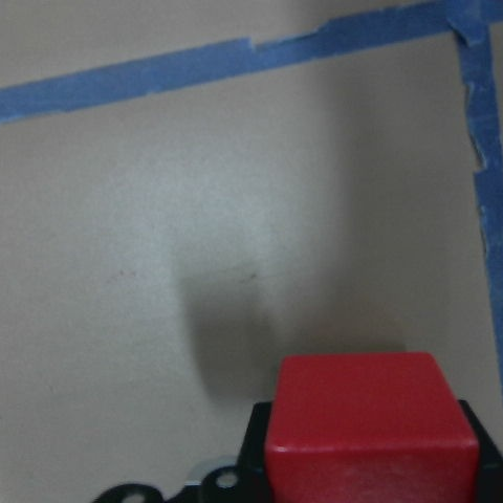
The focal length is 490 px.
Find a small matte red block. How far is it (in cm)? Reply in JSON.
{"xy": [371, 419], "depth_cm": 11.9}
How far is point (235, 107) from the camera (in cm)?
14.4
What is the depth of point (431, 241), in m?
0.16
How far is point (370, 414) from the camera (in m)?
0.12
